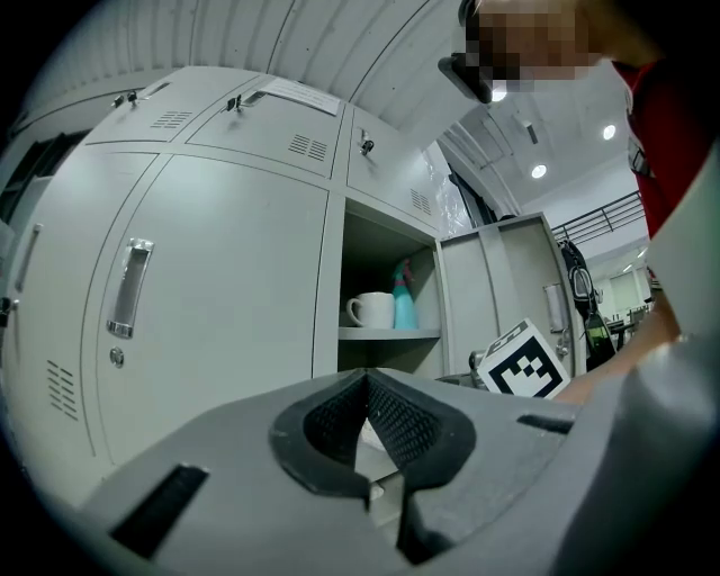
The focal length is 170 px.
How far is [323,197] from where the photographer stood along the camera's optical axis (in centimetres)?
24.7

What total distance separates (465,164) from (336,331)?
16.570 feet

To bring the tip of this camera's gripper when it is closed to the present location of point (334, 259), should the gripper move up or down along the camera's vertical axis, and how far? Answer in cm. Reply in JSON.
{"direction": "up", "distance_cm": 9.1}

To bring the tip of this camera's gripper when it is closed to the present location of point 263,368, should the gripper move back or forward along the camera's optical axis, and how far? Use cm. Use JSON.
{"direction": "forward", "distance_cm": 4.5}

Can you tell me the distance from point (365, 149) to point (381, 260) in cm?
29.5

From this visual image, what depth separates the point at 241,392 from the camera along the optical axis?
0.136m

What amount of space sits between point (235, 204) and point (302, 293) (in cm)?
14.6

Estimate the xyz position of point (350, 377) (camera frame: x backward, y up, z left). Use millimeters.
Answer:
(-97, -56, 6)

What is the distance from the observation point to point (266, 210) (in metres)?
0.195

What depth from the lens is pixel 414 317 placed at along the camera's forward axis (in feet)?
1.455

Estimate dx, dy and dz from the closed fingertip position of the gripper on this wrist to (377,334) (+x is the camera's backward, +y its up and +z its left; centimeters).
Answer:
(-19.1, -3.4, -2.2)

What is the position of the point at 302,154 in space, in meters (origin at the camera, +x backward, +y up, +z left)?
(-0.248, 0.235, 0.104)

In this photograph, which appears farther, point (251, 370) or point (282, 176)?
point (282, 176)

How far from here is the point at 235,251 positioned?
0.167 m

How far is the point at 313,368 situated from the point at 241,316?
9.8 cm

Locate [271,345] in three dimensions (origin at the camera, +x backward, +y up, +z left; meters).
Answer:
(-0.165, -0.063, 0.095)

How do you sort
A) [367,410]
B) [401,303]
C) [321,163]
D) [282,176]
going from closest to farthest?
[367,410] → [282,176] → [321,163] → [401,303]

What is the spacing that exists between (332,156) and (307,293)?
0.276m

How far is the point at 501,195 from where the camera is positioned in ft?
13.333

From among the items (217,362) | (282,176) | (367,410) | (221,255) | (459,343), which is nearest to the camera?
(367,410)

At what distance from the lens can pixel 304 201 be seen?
22.8cm

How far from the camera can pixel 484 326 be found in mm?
292

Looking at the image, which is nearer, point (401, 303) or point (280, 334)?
point (280, 334)

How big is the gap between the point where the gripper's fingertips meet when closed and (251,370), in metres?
0.131

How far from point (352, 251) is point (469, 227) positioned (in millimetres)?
696

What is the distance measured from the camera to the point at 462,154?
10.697ft

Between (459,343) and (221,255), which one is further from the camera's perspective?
(459,343)
